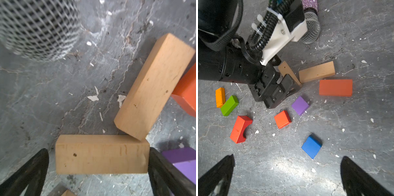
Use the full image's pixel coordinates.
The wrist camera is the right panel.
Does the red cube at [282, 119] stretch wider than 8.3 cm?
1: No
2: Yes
1: No
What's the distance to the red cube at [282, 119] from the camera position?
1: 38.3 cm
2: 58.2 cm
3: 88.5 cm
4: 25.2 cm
4: 25.2 cm
